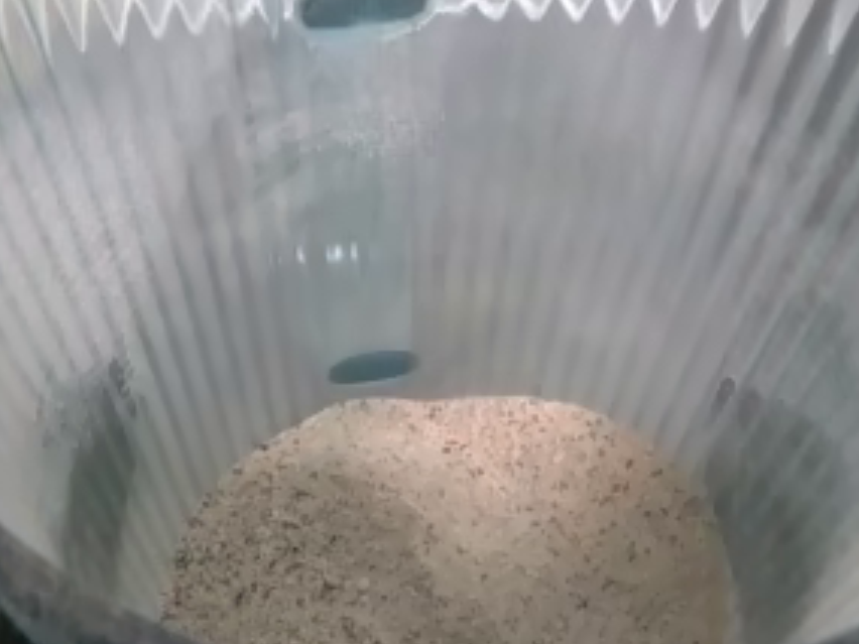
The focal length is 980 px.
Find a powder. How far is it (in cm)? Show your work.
Pixel: (458, 545)
Opposite edges: (179, 545), (721, 545)
Size in pixels = 721 - 179 = 542 px
Actual size: about 8.4 cm
Distance = focal length * actual size / size in pixels = 980 * 8.4 / 542 = 15.2 cm
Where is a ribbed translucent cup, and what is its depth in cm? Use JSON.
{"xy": [539, 170], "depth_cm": 13.5}
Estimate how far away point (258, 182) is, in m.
0.13
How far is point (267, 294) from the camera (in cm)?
14.6
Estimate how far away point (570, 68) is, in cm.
12.2
